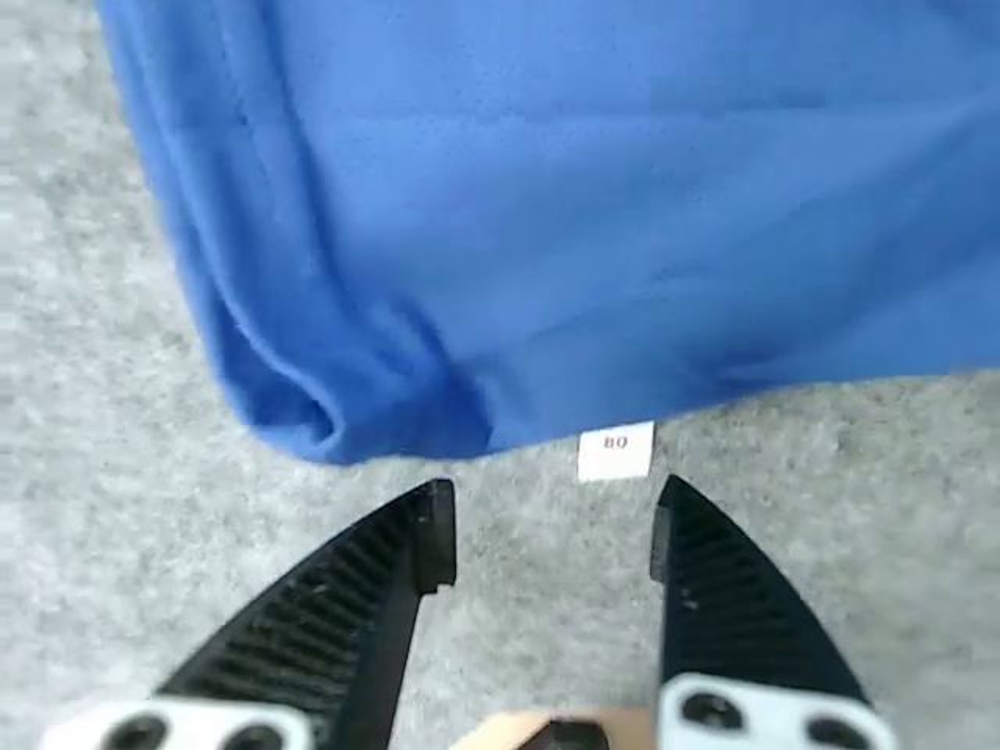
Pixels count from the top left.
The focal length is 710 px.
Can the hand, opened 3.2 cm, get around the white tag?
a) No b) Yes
b

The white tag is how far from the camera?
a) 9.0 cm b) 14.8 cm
b

